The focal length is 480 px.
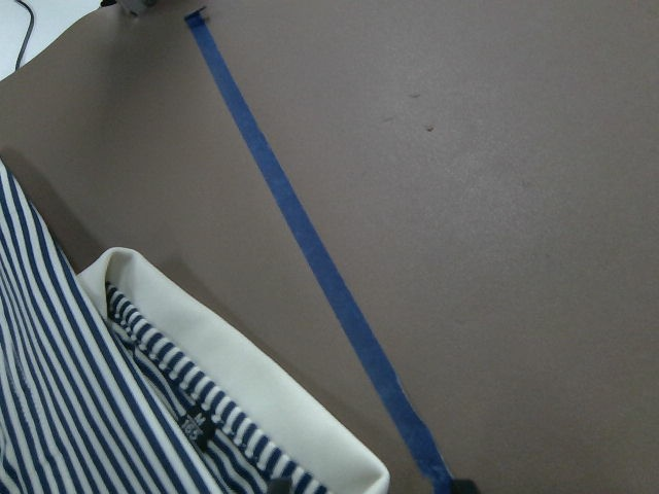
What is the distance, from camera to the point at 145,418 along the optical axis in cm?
18.5

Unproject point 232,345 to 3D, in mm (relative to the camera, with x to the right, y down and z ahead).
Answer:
(-40, 41, 195)

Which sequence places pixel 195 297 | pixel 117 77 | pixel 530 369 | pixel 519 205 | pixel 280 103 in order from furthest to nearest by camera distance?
pixel 117 77
pixel 280 103
pixel 195 297
pixel 519 205
pixel 530 369

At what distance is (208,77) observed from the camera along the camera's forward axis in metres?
0.27

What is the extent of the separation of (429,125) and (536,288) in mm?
89

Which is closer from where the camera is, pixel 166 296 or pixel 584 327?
pixel 584 327

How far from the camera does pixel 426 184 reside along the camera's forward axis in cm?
21.0

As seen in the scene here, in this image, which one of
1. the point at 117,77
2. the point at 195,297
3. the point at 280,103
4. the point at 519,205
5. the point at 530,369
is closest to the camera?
the point at 530,369

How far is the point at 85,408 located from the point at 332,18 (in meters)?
0.23

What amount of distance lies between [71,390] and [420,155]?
18.2 centimetres

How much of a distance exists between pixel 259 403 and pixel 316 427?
25mm

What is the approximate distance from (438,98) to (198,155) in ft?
0.41

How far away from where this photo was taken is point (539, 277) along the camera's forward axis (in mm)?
182

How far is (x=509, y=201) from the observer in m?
0.20

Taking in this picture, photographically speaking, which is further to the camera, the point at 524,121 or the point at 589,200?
the point at 524,121

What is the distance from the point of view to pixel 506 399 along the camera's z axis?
0.553ft

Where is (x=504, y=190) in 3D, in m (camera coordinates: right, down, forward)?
(0.072, -0.023, 0.199)

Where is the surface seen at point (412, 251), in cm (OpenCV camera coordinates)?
(3.4, 0.3, 20.0)

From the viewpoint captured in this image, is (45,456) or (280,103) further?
(280,103)

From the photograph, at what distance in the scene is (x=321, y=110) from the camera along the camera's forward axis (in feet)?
0.80

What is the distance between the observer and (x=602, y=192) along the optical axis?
188mm

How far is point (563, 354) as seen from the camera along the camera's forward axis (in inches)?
6.66

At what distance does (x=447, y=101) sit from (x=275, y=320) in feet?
0.42
